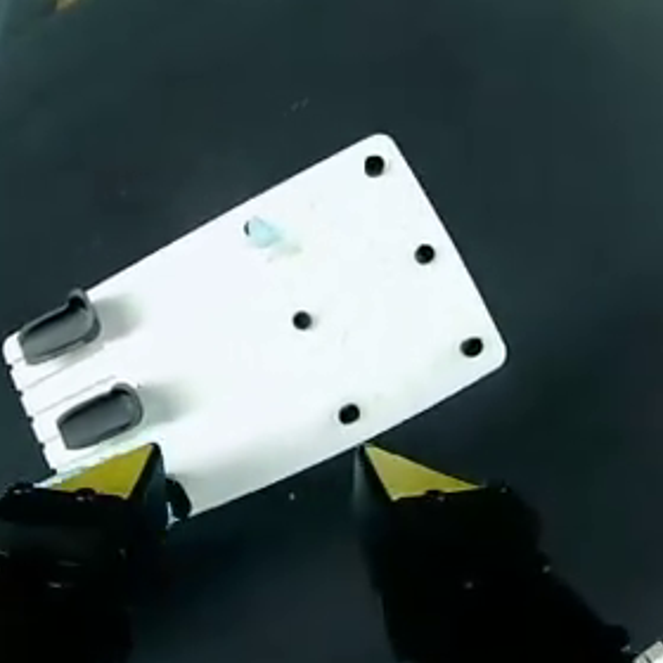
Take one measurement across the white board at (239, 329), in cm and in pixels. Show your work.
Real span ≈ 15.9 cm
Edges: (189, 235), (311, 465)
Span in pixels = √((311 − 189)² + (465 − 235)²) = 260 px
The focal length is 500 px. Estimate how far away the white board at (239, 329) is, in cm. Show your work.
Distance from the camera = focal length × real span / span in pixels = 500 × 15.9 / 260 = 30.6 cm
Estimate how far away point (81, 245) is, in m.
0.331
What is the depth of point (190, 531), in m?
0.290
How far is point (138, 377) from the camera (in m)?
0.301
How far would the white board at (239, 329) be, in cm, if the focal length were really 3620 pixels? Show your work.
Distance from the camera = focal length × real span / span in pixels = 3620 × 15.9 / 260 = 221.4 cm
